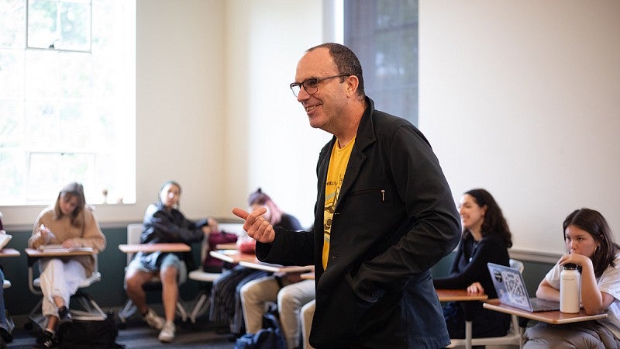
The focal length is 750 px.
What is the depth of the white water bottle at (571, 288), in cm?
339.8
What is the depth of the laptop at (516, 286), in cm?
365.4
